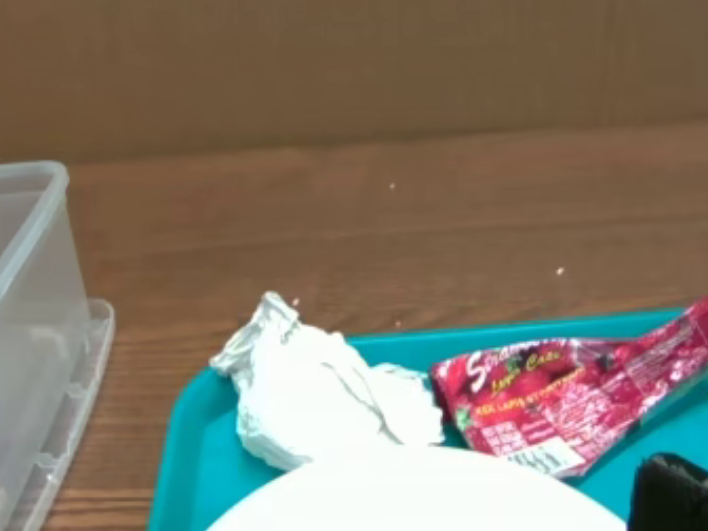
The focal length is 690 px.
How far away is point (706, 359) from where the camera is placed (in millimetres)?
313

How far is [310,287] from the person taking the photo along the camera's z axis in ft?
1.40

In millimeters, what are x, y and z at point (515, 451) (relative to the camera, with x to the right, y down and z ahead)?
(67, 78, 296)

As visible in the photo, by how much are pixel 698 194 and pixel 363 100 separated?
27.2 cm

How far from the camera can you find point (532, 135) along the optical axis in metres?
0.60

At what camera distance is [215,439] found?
0.32 m

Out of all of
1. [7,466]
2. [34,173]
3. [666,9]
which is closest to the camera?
[7,466]

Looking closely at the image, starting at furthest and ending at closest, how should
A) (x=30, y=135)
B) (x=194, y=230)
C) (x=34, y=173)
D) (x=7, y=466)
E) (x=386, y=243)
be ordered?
(x=30, y=135) → (x=194, y=230) → (x=386, y=243) → (x=34, y=173) → (x=7, y=466)

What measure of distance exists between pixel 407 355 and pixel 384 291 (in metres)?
0.07

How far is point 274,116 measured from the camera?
60.6 centimetres

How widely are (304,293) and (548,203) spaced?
195mm

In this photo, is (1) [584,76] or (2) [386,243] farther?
(1) [584,76]

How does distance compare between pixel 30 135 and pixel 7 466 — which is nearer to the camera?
pixel 7 466

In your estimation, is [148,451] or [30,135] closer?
[148,451]

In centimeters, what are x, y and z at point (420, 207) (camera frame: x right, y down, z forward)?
(4.7, -4.3, 50.4)

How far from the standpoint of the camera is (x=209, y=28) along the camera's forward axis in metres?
0.56

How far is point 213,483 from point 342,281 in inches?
6.57

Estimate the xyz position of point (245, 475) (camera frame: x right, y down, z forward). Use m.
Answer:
(-0.048, 0.092, 0.303)

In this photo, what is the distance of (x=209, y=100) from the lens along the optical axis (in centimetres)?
59.8

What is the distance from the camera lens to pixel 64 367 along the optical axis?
13.45 inches

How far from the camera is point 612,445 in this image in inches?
11.73

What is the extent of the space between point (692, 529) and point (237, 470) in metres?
0.24

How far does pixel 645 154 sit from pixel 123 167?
443mm
